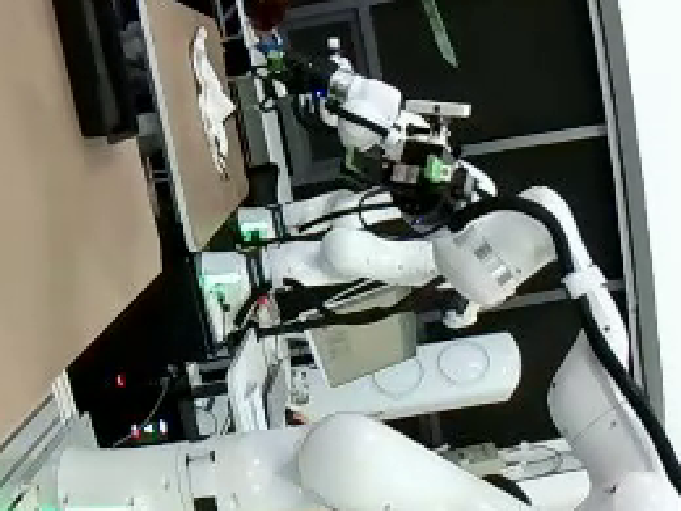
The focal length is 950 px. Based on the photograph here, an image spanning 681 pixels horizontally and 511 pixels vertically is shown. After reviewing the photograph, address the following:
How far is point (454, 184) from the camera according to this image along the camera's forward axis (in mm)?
1160

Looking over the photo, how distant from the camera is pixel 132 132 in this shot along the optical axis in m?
1.032

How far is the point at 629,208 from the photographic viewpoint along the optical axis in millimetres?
4919

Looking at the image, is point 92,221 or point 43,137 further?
point 92,221

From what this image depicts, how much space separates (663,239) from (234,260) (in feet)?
10.435

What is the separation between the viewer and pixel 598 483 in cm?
104.9

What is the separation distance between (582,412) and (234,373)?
1.221 meters

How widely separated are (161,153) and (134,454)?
110.6 cm

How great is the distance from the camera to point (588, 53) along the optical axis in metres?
4.905

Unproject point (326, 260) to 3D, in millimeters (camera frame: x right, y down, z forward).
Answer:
(-32, 11, 2130)

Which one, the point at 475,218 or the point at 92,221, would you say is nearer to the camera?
the point at 92,221

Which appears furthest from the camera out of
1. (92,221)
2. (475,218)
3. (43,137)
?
(475,218)

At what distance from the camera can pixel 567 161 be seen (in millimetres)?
5047

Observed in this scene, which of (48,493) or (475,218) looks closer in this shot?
(48,493)

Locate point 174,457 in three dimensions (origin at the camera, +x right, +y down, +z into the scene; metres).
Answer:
(-0.188, 0.225, 1.041)

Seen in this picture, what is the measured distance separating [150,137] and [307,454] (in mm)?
1174

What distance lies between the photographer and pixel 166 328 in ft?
6.914

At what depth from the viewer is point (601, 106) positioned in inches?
195.80

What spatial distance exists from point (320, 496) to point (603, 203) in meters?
4.396

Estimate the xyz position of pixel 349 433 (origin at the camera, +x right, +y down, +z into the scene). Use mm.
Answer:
(10, 188, 995)

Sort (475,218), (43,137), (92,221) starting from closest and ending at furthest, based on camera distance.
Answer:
(43,137) → (92,221) → (475,218)

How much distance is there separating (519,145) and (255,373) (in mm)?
2986

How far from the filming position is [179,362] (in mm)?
2132
